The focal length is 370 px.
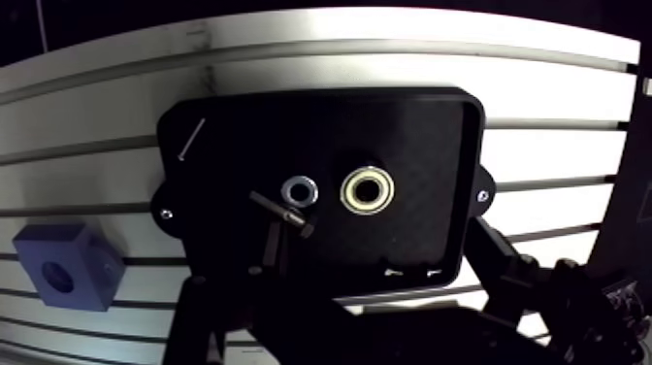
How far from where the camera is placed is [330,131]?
0.23 m

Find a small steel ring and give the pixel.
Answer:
[299,189]

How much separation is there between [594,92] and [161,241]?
1.157 feet

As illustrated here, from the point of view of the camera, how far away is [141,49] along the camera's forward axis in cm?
20.2

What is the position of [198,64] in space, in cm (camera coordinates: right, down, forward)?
(-6.9, -7.4, 21.1)

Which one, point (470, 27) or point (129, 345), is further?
point (129, 345)

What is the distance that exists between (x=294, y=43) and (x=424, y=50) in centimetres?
8.0

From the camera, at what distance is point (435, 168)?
0.786 ft

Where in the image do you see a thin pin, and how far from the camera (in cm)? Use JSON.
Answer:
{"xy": [191, 137], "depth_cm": 22.1}

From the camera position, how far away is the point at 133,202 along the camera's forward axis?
258 millimetres

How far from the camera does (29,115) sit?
215mm

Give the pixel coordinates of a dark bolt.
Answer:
(280, 215)

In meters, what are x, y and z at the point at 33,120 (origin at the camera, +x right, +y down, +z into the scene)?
(-0.207, -0.049, 0.217)

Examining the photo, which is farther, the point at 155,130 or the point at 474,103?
the point at 155,130

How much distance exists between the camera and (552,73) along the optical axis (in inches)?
8.37

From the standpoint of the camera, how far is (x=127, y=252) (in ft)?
0.89

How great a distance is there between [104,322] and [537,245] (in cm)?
41.5

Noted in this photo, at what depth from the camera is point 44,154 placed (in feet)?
0.78

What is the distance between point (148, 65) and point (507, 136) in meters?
0.24

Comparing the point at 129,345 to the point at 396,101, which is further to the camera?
the point at 129,345
